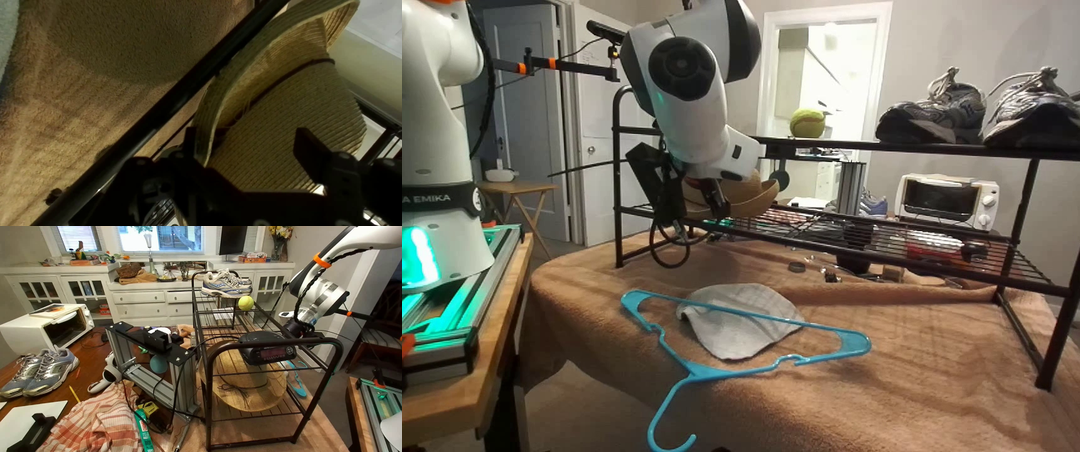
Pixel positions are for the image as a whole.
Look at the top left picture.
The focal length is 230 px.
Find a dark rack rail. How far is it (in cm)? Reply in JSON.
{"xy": [156, 114], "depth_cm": 14.3}
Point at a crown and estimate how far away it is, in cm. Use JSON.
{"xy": [289, 125], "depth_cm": 19.9}
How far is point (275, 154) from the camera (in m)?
0.199
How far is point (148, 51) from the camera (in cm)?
29.7
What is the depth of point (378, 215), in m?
0.111
